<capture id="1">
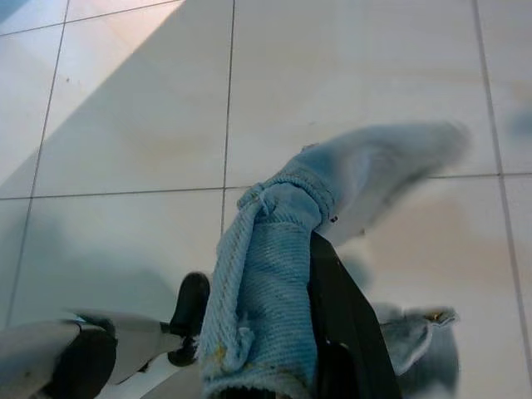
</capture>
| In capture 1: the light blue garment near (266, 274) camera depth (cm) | 6.9 |
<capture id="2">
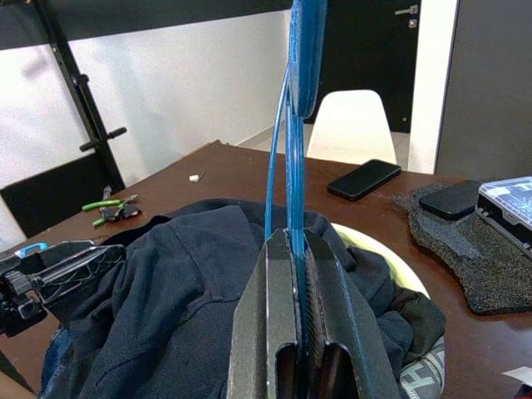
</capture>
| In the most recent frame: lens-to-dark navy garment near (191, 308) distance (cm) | 21.4 |
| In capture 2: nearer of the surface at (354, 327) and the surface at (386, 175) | surface at (354, 327) |
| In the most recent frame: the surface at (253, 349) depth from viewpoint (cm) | 6.7 |
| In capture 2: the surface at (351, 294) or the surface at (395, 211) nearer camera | surface at (351, 294) |
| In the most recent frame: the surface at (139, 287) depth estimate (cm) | 22.7 |
